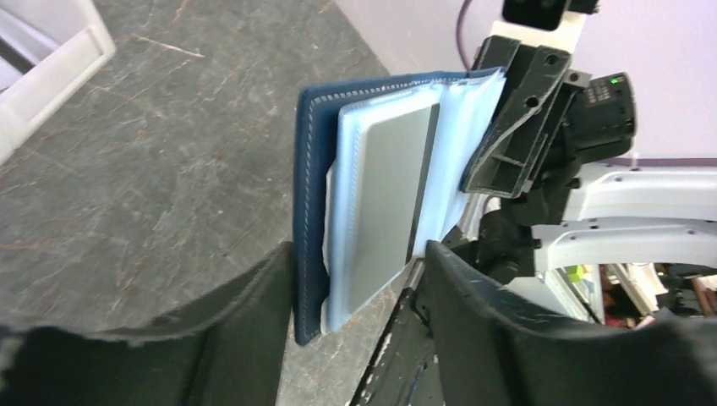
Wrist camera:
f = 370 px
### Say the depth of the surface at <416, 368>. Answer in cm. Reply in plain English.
It's roughly 43.7 centimeters from the lens.

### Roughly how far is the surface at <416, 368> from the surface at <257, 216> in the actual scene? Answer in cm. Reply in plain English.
Approximately 26.0 centimeters.

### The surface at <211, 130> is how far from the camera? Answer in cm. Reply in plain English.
About 37.7 centimeters.

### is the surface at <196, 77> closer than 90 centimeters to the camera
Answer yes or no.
yes

